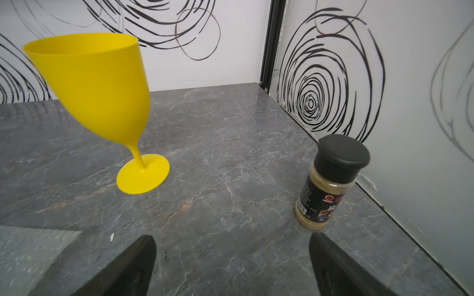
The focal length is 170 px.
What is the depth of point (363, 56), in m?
0.273
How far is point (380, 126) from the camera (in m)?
0.263
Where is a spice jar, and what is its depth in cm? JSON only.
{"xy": [343, 155], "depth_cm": 14.1}
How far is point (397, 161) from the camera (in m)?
0.247
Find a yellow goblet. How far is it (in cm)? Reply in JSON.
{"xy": [89, 66], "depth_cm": 12.8}
